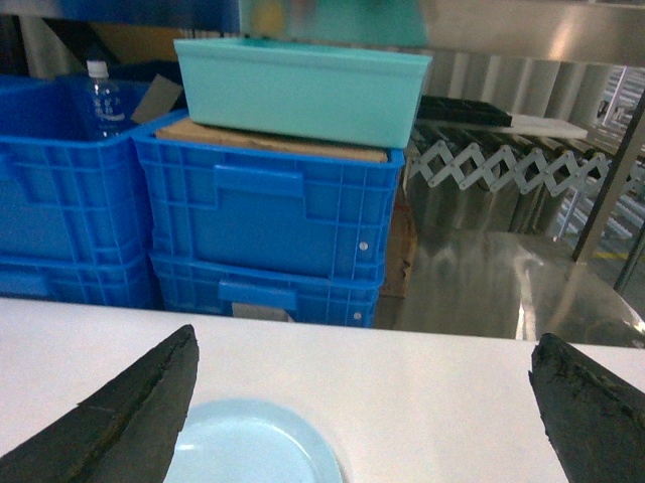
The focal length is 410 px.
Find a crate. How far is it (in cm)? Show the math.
Position in the image: (200, 287)
Opposite edges: (160, 281), (374, 310)
Size in pixels = √((374 - 160)² + (310 - 281)²) = 216 px
Real size ≈ 29.7 cm
Distance from the camera = focal length · real size / size in pixels = 410 · 29.7 / 216 = 56.4 cm
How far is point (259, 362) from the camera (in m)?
0.456
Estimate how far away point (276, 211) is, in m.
0.491
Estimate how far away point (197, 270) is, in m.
0.539
